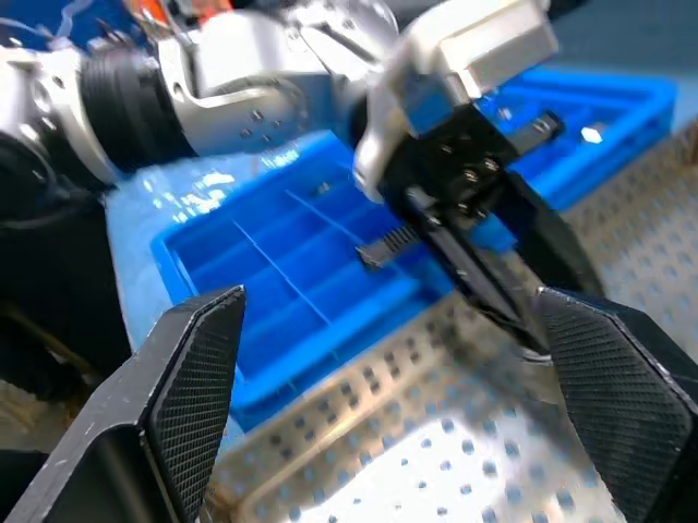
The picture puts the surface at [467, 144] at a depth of 18.3 cm.
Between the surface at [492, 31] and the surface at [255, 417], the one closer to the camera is the surface at [492, 31].
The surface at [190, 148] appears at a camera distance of 21.8 cm.
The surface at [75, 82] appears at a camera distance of 19.9 cm.
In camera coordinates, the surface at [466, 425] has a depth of 21.3 cm.
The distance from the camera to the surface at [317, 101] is 20.7 cm.
